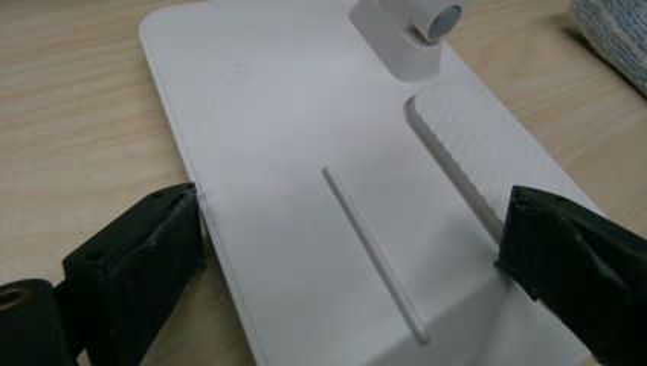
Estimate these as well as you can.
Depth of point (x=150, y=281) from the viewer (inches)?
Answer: 2.6 in
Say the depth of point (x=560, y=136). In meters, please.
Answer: 0.160 m
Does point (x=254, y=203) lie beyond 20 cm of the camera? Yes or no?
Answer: no
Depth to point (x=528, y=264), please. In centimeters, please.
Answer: 7.9 cm
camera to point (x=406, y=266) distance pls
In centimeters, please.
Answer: 9.5 cm
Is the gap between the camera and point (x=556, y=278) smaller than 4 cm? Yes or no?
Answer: no
